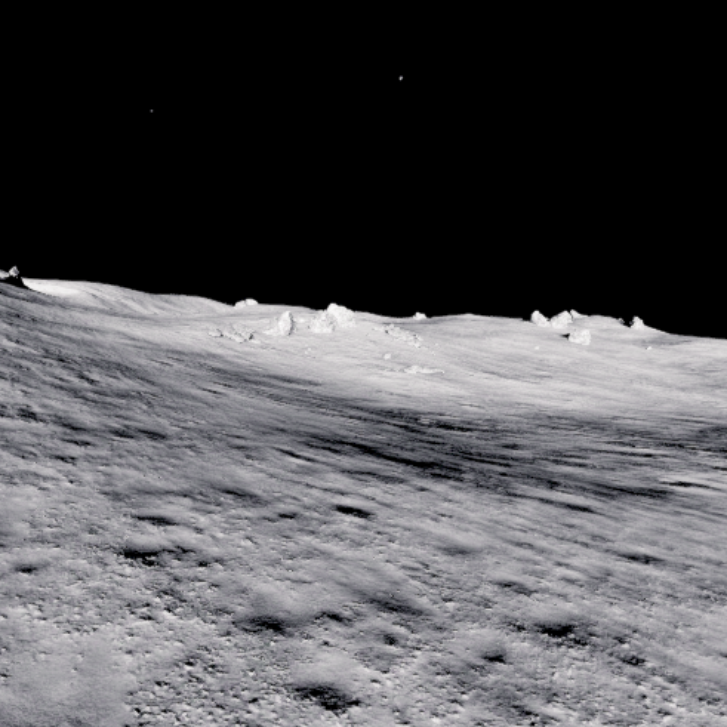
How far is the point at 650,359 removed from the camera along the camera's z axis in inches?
2917

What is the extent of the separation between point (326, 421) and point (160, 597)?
1312cm

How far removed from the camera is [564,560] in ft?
29.5

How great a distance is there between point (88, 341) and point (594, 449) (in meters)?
27.9

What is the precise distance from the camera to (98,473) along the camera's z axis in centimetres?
861

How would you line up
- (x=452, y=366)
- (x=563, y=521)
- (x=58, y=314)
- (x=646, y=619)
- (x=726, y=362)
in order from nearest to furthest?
(x=646, y=619) → (x=563, y=521) → (x=58, y=314) → (x=452, y=366) → (x=726, y=362)

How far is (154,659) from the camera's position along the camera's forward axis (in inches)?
175

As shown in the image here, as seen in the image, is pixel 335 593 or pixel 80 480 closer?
pixel 335 593

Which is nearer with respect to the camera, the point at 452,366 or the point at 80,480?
the point at 80,480

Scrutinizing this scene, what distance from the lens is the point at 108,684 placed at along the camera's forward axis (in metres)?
4.03

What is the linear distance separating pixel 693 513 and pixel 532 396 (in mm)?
26026

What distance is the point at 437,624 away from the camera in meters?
6.11

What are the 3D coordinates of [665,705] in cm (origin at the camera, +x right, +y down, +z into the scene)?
(338, 387, 542)

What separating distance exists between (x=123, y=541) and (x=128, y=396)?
9.78 metres

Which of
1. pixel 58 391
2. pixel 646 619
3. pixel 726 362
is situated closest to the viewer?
pixel 646 619

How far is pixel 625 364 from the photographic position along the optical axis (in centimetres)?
6777

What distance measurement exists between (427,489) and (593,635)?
5.36 m

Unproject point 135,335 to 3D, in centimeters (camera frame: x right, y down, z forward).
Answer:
(-1745, -207, 3488)

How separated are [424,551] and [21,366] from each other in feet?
51.5

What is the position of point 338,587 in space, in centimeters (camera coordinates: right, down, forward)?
(-37, 316, 647)

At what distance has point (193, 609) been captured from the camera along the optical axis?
17.5ft

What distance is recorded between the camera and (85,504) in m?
7.29

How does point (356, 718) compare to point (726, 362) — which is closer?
point (356, 718)
